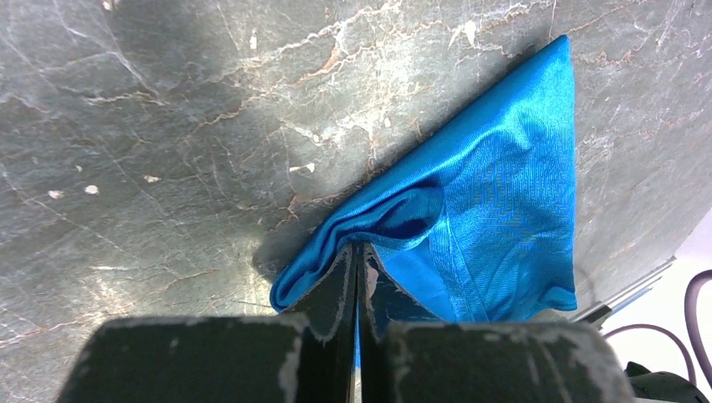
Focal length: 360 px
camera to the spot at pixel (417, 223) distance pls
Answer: Approx. 158 millimeters.
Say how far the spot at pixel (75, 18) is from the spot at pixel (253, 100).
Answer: Approx. 40 millimeters.
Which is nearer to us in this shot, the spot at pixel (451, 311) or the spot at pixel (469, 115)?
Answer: The spot at pixel (469, 115).
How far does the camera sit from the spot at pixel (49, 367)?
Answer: Approx. 114 millimeters.
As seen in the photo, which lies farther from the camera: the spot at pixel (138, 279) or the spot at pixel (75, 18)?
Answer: The spot at pixel (138, 279).
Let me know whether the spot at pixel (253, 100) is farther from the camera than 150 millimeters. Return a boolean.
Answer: False
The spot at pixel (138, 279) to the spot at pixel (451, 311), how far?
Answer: Approx. 180 millimeters.
